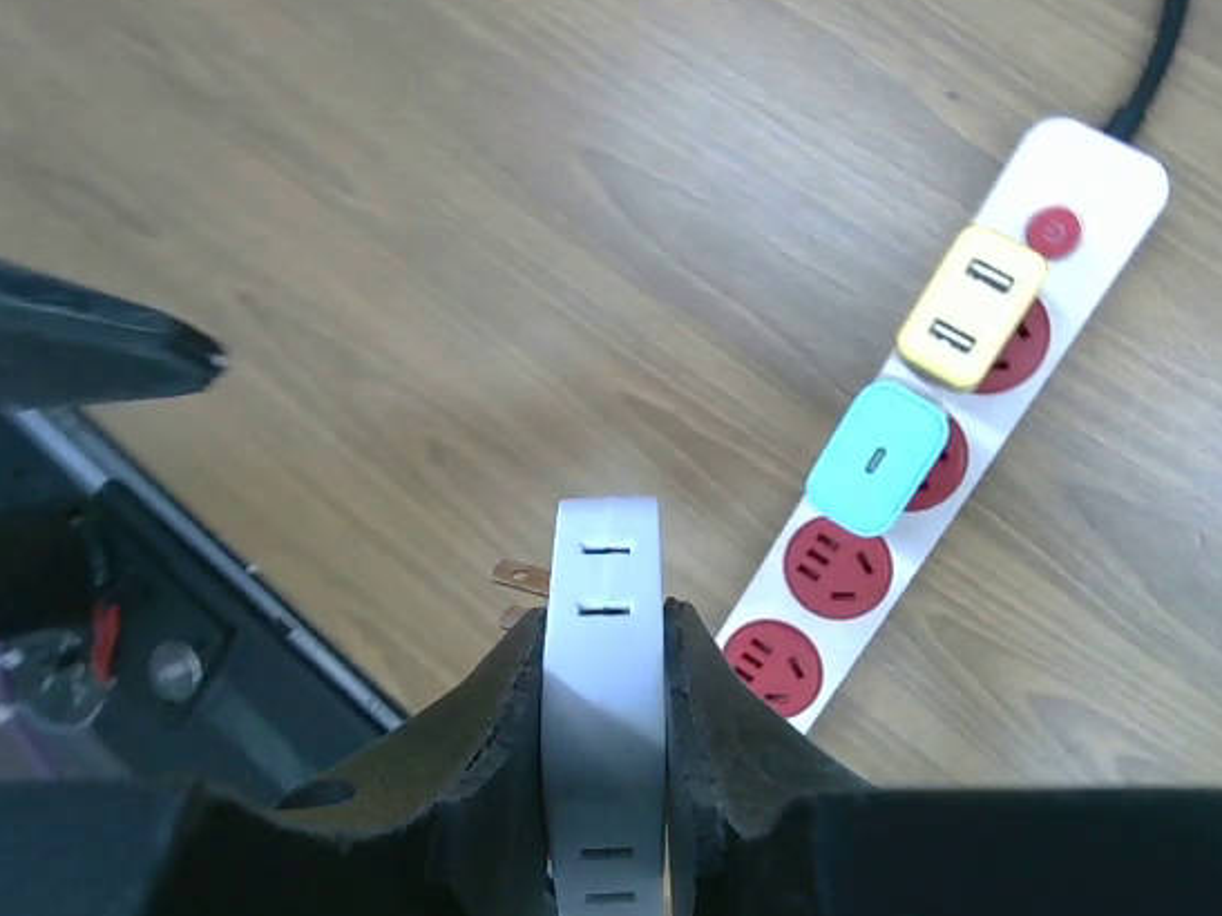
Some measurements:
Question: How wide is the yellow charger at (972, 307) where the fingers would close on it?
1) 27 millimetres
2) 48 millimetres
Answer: 1

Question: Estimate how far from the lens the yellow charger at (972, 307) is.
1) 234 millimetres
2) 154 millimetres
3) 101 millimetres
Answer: 1

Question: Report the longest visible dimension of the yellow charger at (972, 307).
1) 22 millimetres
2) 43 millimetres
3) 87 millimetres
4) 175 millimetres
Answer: 2

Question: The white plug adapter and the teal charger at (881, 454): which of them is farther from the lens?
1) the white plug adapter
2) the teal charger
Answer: 2

